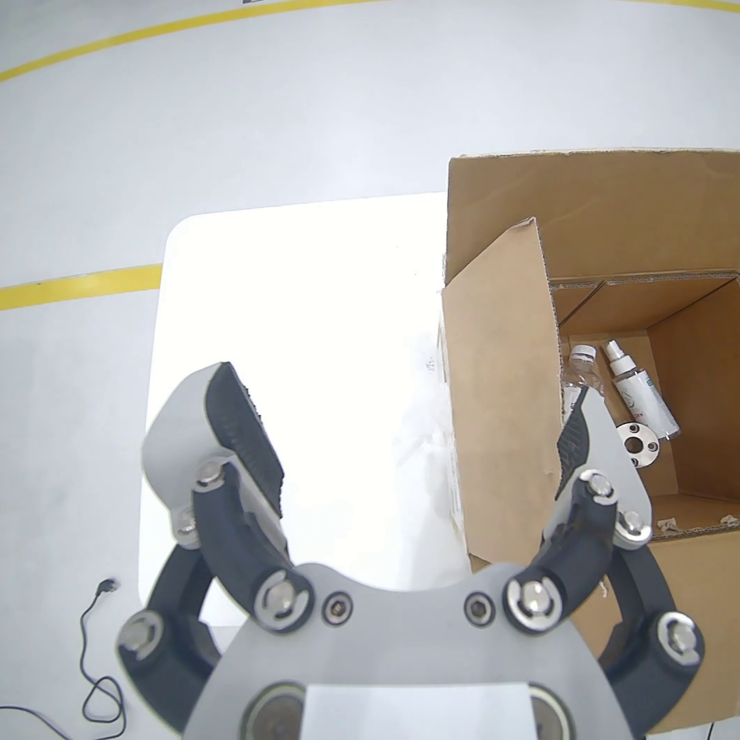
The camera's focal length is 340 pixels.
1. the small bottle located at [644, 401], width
41 mm
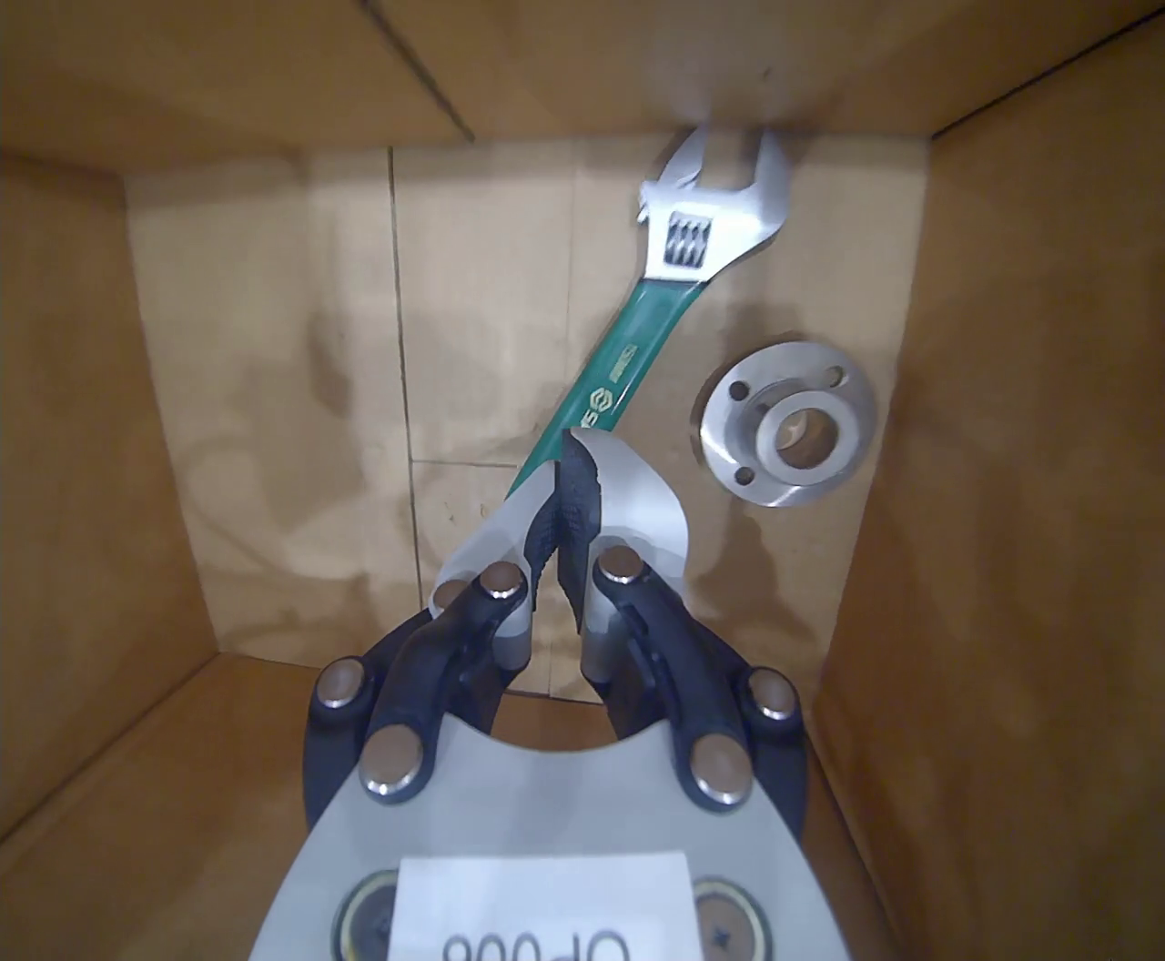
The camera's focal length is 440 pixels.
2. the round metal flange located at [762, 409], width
58 mm
